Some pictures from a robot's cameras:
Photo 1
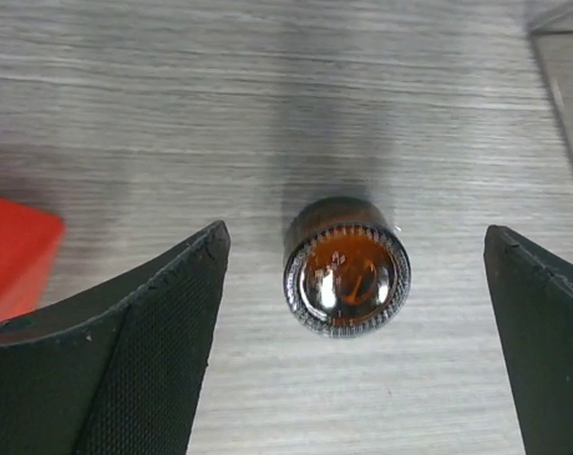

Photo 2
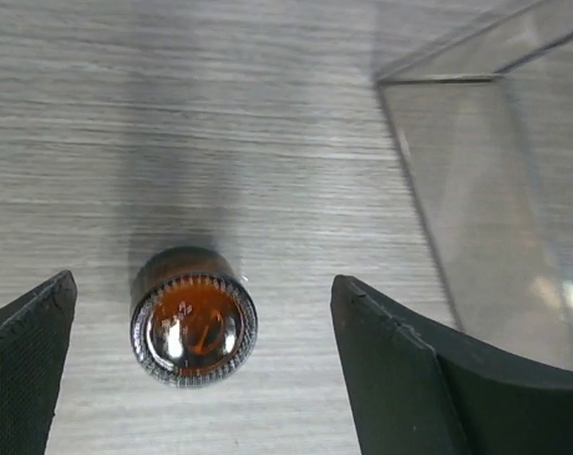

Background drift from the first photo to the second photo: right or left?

left

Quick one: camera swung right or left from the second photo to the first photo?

left

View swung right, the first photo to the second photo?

yes

